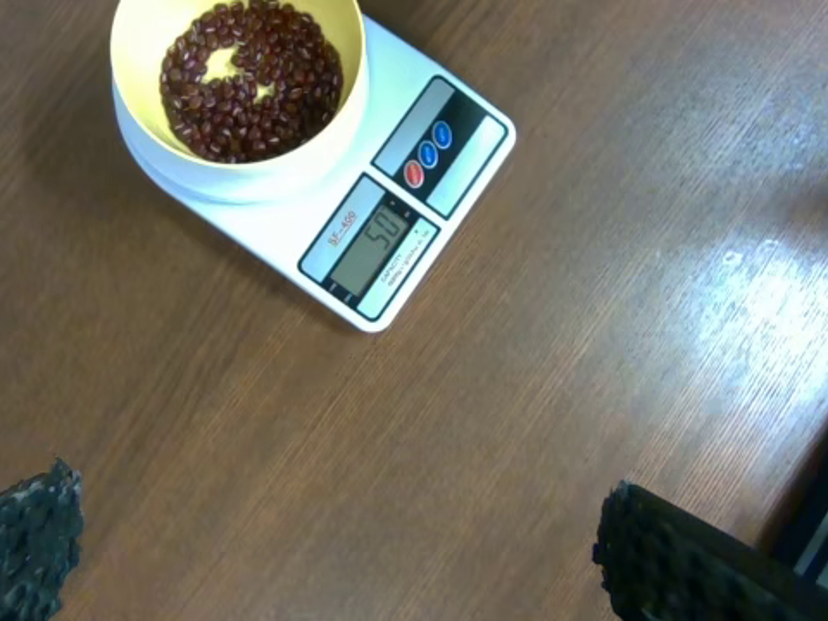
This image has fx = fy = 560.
which direction should the robot hand go, and how much, to face the bowl at (254, 187) straight on
(in mm)
left 50, then up 1
Is the gripper pointing at the display at (373, 247) tightly enough, meaning within 20 millimeters? (Y/N)
N
Distance the end effector must still advance to draw level with the display at (373, 247) (mm)? Just the number.
232
